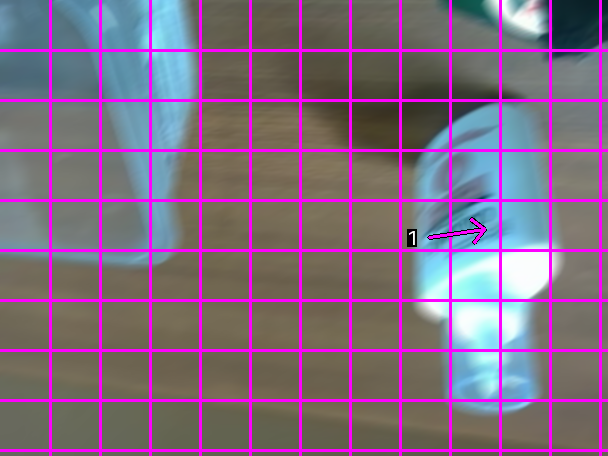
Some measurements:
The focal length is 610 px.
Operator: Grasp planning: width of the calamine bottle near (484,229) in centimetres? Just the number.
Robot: 5.4
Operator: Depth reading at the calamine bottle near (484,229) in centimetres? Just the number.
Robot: 23.6
